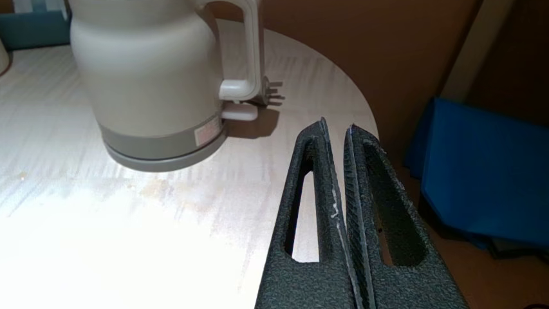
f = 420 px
Question: Find the difference in distance from the camera, pixel (230, 84) versus the kettle @ (153, 54). Round it.
Answer: 6 centimetres.

Question: How far would I have to move to get from pixel (109, 185) to the kettle @ (153, 54) in a straight line? Round it.
Answer: 14 centimetres.

Question: Say the depth of pixel (434, 131). Round it.
Answer: 66 centimetres.

